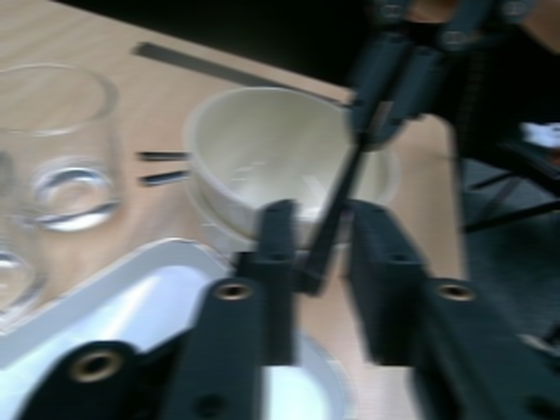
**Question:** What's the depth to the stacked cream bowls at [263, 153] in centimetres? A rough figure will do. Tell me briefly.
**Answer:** Somewhere near 27 centimeters.

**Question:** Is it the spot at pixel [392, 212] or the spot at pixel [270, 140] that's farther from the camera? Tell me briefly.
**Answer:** That's the spot at pixel [392, 212].

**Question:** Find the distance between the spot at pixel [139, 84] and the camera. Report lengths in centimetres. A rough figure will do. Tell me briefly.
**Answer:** Its depth is about 39 centimeters.

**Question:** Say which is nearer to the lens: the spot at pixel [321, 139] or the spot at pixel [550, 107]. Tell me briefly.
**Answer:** That's the spot at pixel [321, 139].

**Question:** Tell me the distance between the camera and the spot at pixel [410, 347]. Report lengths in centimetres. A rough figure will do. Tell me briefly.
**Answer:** Its depth is about 7 centimeters.

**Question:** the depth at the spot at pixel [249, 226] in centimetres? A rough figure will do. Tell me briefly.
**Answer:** Somewhere near 19 centimeters.

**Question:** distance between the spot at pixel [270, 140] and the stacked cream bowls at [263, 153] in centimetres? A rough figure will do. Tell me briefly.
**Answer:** They're about 1 centimeter apart.

